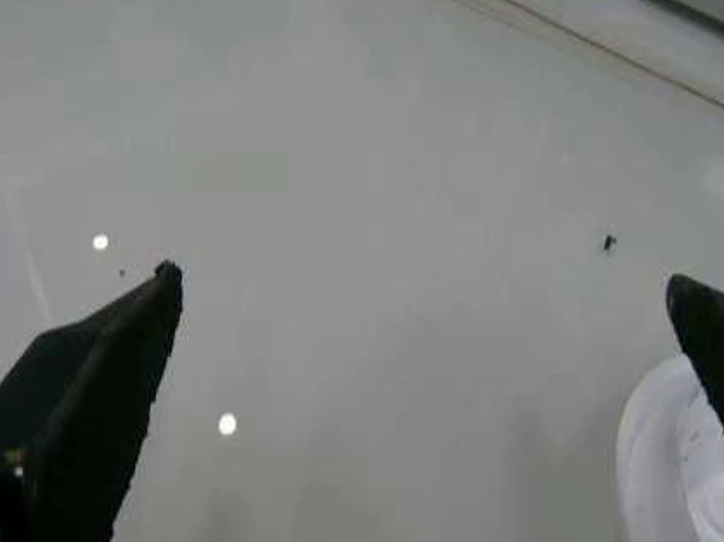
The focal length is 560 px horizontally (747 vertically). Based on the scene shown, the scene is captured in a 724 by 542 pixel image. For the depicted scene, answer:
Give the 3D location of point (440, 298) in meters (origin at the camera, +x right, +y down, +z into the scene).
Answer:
(0.026, 0.007, 0.183)

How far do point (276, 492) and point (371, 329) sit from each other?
50 mm

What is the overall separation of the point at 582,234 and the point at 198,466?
0.15 metres

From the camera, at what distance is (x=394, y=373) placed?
6.47 inches

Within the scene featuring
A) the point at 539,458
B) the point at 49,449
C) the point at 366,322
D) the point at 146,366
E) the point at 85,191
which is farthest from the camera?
the point at 85,191

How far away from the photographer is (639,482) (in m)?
0.14

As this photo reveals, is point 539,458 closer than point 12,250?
Yes

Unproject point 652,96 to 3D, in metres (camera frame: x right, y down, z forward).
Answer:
(0.141, -0.063, 0.272)

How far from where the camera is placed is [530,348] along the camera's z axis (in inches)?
6.78

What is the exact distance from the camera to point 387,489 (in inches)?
5.60

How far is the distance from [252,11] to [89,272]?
0.540 ft

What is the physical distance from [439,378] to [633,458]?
0.175 ft

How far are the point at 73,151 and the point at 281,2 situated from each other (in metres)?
0.14

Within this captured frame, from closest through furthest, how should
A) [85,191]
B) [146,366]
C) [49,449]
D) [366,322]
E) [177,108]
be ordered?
[49,449] → [146,366] → [366,322] → [85,191] → [177,108]

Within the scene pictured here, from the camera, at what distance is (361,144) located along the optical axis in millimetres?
235

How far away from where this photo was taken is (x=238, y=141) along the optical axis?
231mm

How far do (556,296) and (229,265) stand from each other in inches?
4.29

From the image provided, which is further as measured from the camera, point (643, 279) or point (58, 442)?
point (643, 279)

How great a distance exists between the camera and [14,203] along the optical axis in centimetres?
20.2

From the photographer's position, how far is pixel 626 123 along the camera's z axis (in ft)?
0.84

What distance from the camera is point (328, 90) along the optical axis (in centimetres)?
26.0

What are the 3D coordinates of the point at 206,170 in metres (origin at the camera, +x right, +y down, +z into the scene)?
(-0.060, -0.029, 0.218)

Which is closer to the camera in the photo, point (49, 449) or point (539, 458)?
point (49, 449)
